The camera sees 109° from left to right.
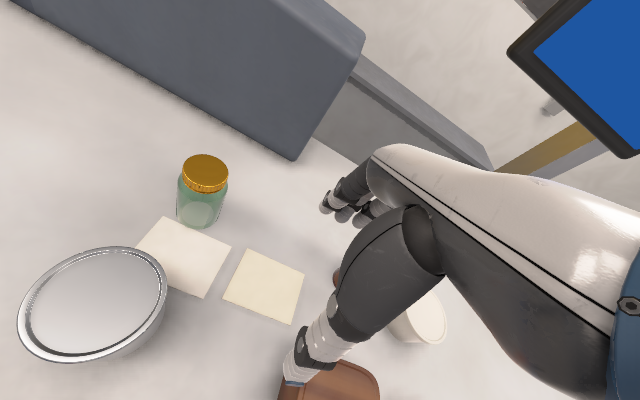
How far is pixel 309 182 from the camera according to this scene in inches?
23.79

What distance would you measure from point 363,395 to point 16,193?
556 millimetres

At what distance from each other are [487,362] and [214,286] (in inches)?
26.71

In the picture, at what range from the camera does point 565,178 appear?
124.73 inches

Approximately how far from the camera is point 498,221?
7.2cm

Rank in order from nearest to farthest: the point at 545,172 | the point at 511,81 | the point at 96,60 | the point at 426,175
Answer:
1. the point at 426,175
2. the point at 96,60
3. the point at 545,172
4. the point at 511,81

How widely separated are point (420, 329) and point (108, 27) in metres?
0.847

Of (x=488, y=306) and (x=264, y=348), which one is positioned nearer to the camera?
(x=488, y=306)

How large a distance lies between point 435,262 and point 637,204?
17.746ft

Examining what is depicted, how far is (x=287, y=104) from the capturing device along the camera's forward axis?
0.486 metres

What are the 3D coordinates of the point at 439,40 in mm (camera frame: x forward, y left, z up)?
(2396, -1255, 1675)

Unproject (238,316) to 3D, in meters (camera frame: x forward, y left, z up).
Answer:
(0.366, 0.131, -0.187)

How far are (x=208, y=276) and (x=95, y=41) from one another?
55.2 centimetres

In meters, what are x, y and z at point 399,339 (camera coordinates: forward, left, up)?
(0.476, -0.166, -0.291)

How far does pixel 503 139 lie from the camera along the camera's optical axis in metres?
2.975

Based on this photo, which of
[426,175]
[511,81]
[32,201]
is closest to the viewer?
[426,175]

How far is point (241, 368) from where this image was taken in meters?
0.333

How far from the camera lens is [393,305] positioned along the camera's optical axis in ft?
0.347

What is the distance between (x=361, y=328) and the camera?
0.387 feet

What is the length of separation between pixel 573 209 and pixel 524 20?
3.275 m

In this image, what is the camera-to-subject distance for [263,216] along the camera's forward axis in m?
0.484

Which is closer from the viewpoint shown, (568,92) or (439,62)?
(568,92)

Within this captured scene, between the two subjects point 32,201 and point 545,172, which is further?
point 545,172
